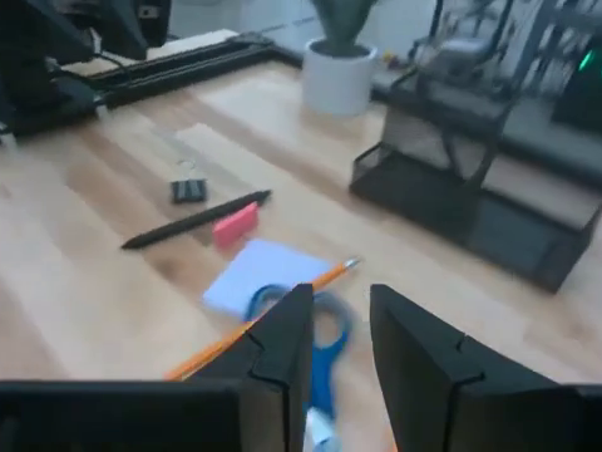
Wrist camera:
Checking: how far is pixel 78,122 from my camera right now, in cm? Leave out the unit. 50
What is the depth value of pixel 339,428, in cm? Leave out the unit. 24
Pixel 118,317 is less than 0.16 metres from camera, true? No
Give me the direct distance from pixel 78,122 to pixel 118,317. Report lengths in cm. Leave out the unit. 31
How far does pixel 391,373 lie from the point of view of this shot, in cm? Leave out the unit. 9
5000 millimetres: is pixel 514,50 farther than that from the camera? No
